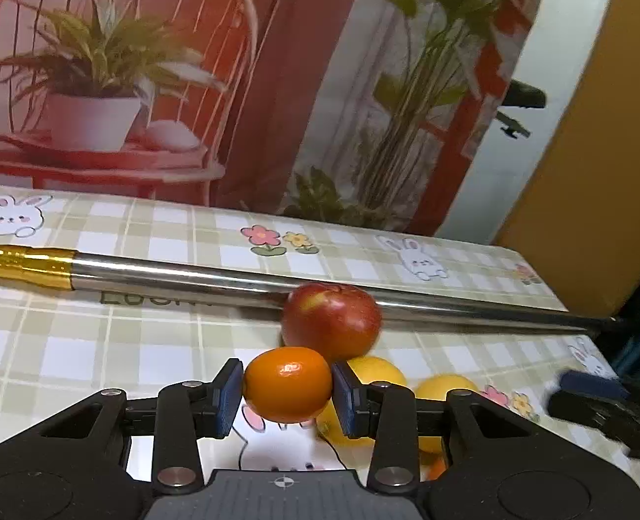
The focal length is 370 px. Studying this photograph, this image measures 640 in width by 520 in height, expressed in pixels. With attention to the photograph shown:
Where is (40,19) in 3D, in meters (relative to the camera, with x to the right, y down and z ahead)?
(-0.345, -0.321, 0.292)

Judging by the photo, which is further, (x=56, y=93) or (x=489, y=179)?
(x=489, y=179)

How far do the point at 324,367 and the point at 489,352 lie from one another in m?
0.28

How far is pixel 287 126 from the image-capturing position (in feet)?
1.82

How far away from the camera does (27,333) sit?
0.607 feet

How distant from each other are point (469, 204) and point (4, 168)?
1266 millimetres

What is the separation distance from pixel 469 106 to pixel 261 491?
2.435 ft

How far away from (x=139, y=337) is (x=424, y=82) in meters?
0.59

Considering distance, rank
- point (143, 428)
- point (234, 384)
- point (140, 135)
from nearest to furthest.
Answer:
point (143, 428), point (234, 384), point (140, 135)

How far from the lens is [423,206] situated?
0.75m

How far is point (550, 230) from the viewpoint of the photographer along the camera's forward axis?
1.985 ft

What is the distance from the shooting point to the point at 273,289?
27.6 cm

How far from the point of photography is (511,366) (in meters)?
0.35

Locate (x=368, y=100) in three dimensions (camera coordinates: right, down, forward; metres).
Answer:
(0.085, -0.264, 0.570)

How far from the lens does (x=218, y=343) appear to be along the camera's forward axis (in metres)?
0.25

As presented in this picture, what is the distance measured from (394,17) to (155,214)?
463mm

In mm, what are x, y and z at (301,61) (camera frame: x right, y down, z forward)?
(-22, -293, 490)

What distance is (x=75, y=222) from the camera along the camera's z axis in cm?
28.9

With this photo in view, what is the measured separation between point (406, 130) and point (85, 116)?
52.7 centimetres

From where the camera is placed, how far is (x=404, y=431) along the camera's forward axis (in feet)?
0.25

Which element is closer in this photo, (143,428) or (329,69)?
(143,428)

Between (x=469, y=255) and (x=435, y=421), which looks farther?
(x=469, y=255)

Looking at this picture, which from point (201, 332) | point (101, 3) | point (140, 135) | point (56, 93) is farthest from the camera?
point (140, 135)
